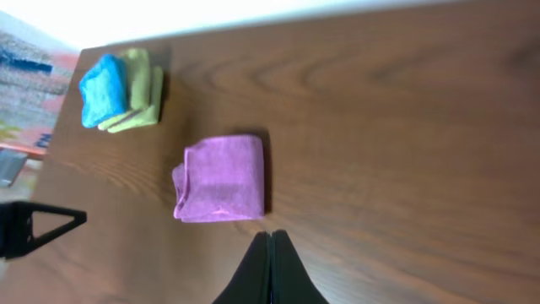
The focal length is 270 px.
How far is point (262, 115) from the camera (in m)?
0.43
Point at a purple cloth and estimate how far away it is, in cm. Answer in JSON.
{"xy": [218, 177], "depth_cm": 39.6}
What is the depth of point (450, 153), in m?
0.29
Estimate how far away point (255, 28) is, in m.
0.48
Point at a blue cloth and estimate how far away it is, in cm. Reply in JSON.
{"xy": [102, 84], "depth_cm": 53.6}
